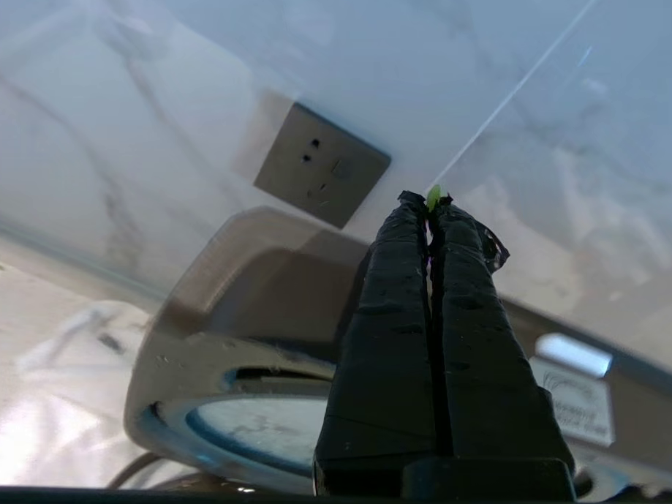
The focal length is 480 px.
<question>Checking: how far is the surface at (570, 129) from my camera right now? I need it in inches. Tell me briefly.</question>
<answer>Around 13 inches.</answer>
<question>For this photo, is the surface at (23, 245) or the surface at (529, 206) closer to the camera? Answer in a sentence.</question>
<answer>That would be the surface at (529, 206).</answer>
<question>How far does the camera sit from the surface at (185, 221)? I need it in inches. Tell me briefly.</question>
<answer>Around 17 inches.</answer>
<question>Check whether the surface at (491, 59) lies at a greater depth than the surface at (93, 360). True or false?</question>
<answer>false</answer>
